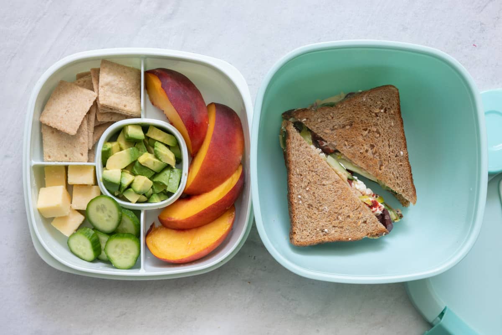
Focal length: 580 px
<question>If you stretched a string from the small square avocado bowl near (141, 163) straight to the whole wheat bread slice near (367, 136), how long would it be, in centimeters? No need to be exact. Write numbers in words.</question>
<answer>Eighteen centimetres</answer>
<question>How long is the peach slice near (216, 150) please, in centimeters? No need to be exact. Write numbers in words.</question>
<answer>Seven centimetres</answer>
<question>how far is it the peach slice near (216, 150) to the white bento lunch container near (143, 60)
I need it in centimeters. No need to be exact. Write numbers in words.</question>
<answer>Nine centimetres</answer>
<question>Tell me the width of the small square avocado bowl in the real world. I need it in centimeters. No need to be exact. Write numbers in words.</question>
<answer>Seven centimetres</answer>
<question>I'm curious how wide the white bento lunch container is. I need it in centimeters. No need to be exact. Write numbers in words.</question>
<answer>Twenty centimetres</answer>
